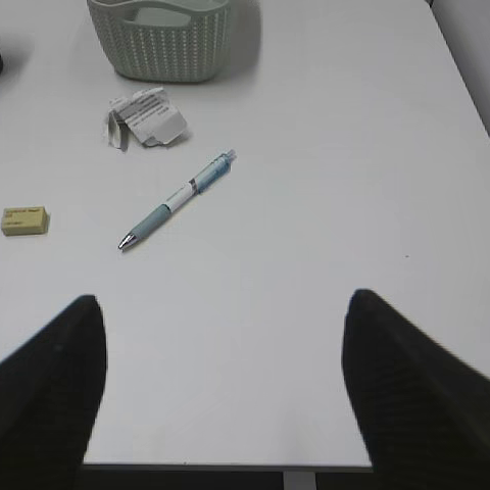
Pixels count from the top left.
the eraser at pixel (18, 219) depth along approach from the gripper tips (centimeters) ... 27.6
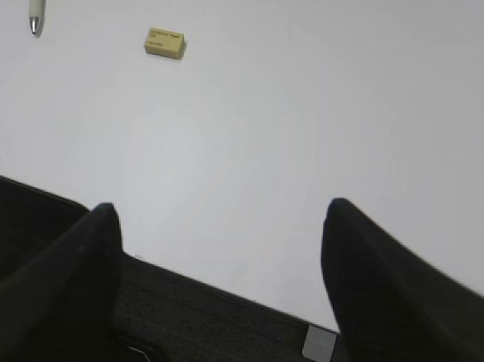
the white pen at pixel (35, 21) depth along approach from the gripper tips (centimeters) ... 31.5
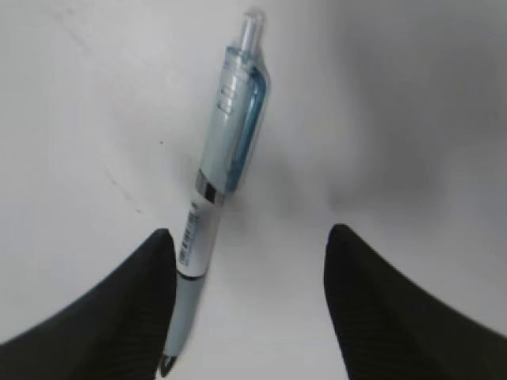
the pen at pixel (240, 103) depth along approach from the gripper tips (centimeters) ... 2.0
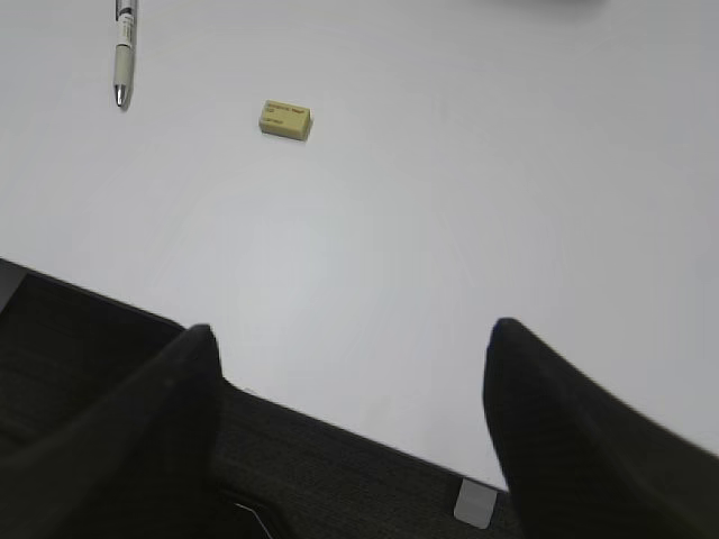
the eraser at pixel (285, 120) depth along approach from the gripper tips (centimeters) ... 28.6
